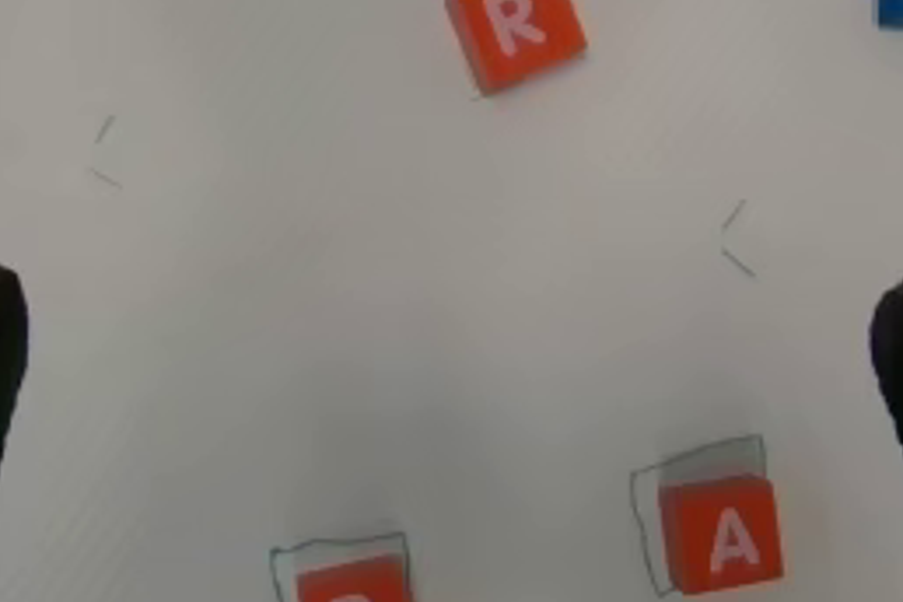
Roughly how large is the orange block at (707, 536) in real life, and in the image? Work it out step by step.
True span ≈ 3.3 cm
Edges: (665, 543), (776, 526)
Span in the image = √((776 - 665)² + (543 - 526)²) = 112 px
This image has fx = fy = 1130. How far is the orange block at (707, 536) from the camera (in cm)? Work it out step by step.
Distance = focal length × true span / span in the image = 1130 × 3.3 / 112 = 33.3 cm
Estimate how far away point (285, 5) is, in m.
0.320
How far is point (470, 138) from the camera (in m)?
0.327
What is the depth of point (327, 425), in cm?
32.9
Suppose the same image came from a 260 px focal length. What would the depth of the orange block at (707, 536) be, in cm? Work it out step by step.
Distance = focal length × true span / span in the image = 260 × 3.3 / 112 = 7.7 cm
